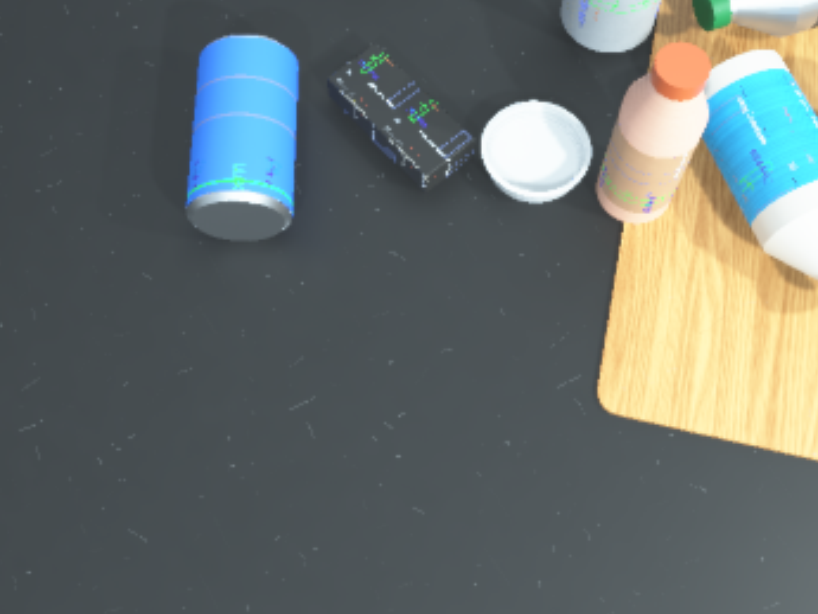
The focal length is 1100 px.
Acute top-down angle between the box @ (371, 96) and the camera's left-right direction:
49°
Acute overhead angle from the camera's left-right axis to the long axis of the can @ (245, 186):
89°
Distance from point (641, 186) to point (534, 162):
8.9 centimeters
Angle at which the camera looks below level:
69°
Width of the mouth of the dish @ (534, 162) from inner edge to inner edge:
6.6 centimeters
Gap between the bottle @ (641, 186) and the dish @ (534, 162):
0.8 centimeters
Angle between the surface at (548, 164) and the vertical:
90°
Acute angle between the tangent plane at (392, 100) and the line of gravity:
90°
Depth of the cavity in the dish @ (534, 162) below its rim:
1.5 centimeters
